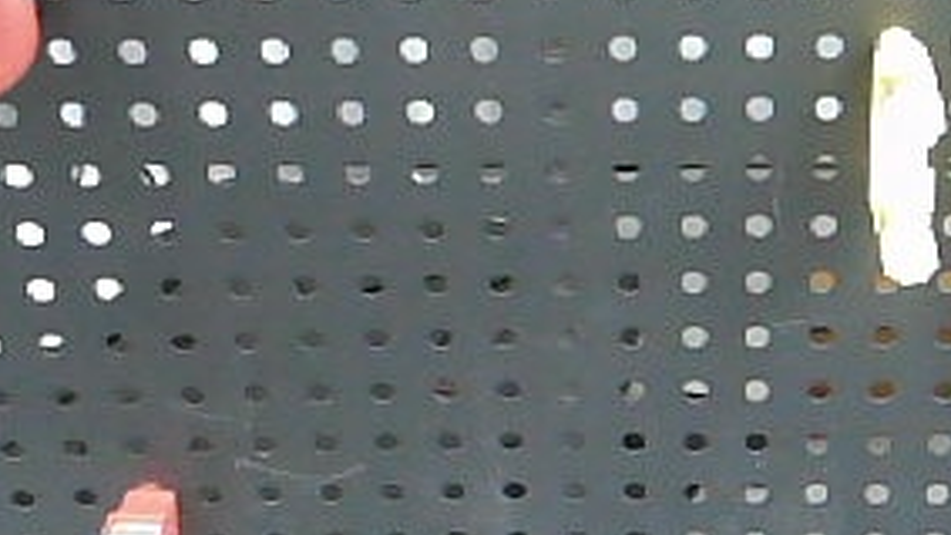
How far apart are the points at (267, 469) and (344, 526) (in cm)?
2.6
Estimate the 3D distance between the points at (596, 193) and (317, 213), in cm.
6.7
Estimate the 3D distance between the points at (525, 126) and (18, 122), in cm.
11.9
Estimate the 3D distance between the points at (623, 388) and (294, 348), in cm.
8.3
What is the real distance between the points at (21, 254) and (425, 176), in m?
0.10
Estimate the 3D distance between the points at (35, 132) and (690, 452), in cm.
17.8
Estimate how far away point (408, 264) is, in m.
0.40
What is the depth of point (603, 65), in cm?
38.2
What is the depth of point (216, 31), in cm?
37.1
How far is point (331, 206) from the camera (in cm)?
39.4
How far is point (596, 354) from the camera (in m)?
0.41
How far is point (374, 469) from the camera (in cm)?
43.0
